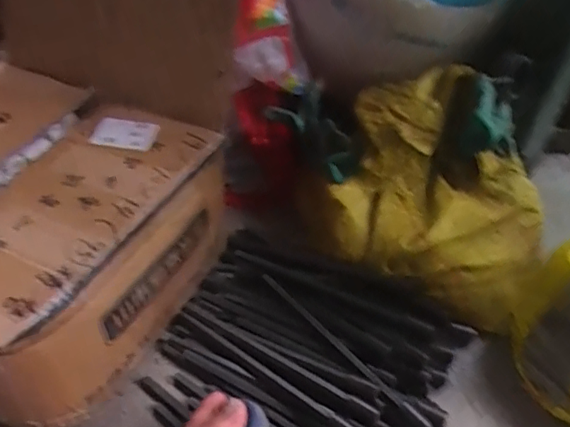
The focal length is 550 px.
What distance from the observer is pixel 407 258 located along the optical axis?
0.619 m

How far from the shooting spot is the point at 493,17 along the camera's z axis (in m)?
0.610

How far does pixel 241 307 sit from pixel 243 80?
25.3cm

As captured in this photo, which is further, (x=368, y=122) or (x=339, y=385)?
(x=368, y=122)

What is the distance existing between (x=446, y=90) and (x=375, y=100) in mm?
83

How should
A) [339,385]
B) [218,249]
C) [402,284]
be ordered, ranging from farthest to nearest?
1. [218,249]
2. [402,284]
3. [339,385]

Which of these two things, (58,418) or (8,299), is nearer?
(8,299)

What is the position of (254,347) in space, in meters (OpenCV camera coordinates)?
(-0.032, 0.141, 0.584)

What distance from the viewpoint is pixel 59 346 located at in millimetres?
429

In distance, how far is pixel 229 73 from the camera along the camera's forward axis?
596 mm

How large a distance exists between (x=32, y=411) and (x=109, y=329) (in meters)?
0.088

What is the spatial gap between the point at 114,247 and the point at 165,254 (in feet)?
0.194

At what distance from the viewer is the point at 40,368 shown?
0.429 meters

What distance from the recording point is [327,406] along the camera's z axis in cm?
52.1

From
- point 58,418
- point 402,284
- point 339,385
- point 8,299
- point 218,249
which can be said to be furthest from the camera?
point 218,249

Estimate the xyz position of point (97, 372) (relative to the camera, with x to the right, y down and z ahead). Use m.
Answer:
(-0.164, 0.139, 0.486)

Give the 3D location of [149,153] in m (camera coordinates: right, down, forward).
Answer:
(-0.135, -0.060, 0.552)

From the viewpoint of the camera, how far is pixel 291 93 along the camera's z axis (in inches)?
24.68

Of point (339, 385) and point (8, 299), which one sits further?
point (339, 385)

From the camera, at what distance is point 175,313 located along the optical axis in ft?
1.939

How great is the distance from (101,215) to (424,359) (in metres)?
0.341

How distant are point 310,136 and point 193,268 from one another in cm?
22.4

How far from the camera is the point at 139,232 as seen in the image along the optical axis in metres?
0.479
